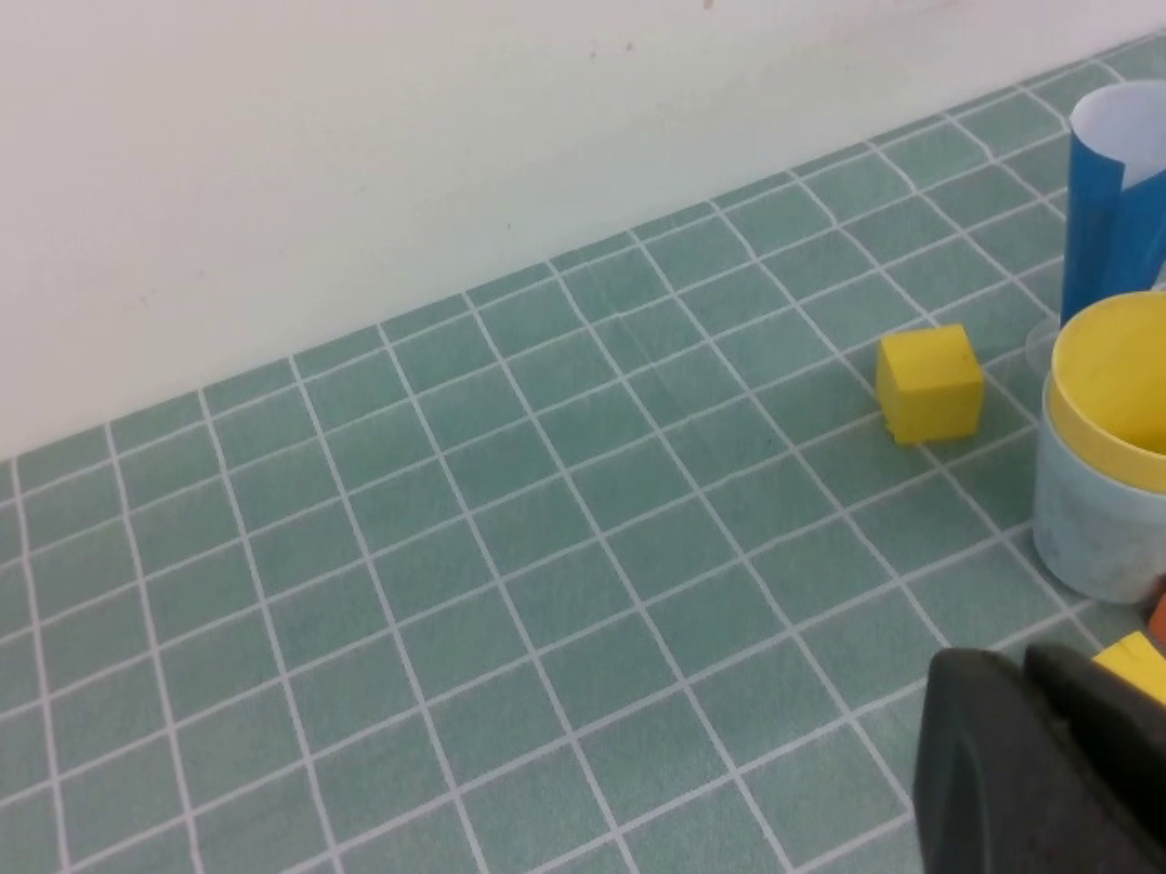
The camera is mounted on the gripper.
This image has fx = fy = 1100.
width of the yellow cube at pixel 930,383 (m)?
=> 0.048 m
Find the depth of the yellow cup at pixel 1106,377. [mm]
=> 409 mm
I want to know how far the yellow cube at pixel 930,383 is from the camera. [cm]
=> 47.0 cm
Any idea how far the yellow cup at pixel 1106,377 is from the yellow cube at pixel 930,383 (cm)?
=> 7.5 cm
